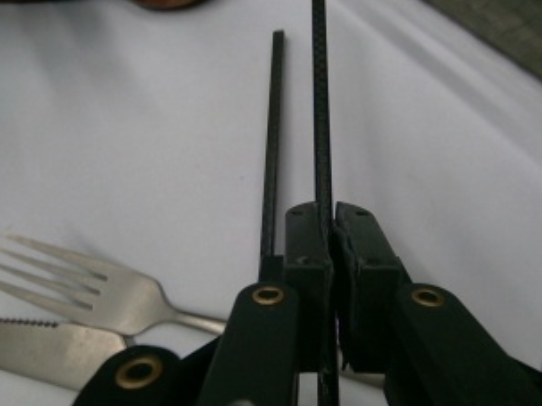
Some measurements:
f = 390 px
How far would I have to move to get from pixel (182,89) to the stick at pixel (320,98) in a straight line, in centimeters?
It's about 9.8 cm.
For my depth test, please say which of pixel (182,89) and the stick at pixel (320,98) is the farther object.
Pixel (182,89) is deeper.
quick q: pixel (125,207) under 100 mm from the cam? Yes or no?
No
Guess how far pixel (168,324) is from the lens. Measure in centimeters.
About 13.9 cm.
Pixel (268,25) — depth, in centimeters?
Estimated at 21.6 cm.
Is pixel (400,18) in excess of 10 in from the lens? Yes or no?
No
